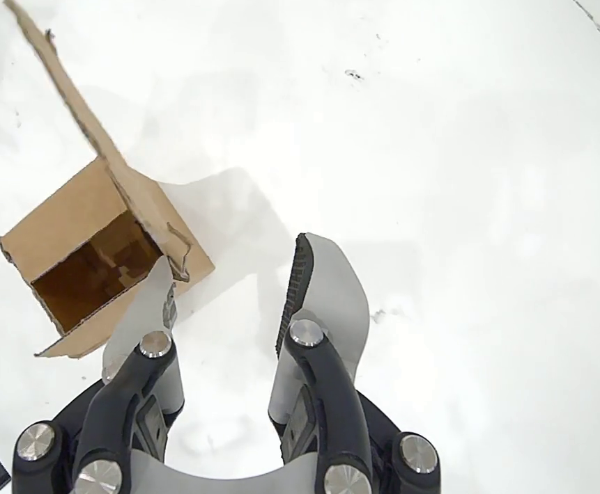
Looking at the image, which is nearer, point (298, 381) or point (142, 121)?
point (298, 381)

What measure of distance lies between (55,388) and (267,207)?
240mm

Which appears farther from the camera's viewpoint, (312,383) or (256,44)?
(256,44)

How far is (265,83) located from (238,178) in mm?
67

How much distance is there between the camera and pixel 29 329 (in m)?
0.249

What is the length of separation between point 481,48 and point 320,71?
10.0 cm

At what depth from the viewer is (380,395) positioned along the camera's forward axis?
0.789 feet

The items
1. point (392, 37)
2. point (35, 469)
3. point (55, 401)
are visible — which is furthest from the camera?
point (55, 401)

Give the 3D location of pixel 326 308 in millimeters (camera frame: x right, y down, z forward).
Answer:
(6, 17, 95)

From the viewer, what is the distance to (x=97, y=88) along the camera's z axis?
0.232m

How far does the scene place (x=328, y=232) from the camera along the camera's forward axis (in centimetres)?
23.3

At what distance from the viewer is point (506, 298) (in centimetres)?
23.1

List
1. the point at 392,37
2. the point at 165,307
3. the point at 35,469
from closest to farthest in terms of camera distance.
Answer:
1. the point at 35,469
2. the point at 165,307
3. the point at 392,37

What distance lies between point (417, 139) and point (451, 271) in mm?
88

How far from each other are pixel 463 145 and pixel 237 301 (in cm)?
18.2

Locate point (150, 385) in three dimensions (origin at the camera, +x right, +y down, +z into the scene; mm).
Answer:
(-36, 33, 75)

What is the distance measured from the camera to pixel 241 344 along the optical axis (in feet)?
0.794

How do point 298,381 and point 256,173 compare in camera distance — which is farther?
point 256,173

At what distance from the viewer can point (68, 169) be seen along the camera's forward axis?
238mm

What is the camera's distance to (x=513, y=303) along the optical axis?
0.231 meters

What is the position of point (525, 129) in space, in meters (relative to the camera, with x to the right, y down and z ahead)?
(0.138, -0.073, 0.223)

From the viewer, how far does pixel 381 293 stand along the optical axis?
235 mm

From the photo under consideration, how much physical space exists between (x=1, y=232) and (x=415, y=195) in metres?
0.330
